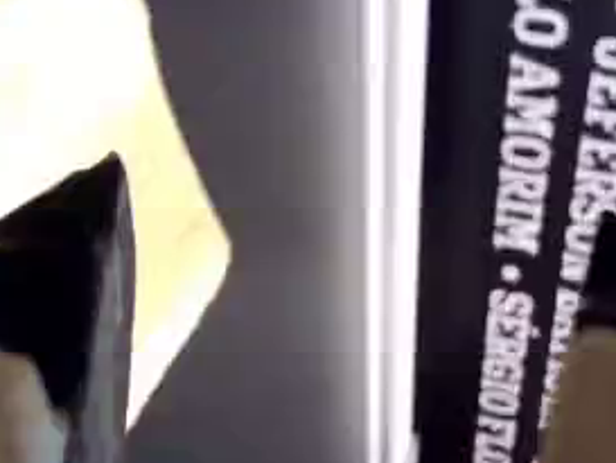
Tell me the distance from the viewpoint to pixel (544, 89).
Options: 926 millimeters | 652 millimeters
652 millimeters
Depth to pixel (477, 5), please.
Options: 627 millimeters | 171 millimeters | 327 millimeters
627 millimeters
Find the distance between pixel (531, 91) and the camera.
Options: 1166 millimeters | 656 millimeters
656 millimeters
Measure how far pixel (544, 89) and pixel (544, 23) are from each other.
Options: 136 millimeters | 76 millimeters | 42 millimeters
42 millimeters
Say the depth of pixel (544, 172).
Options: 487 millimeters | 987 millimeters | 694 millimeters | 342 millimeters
694 millimeters
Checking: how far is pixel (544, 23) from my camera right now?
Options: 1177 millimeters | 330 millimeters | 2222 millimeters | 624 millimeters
624 millimeters
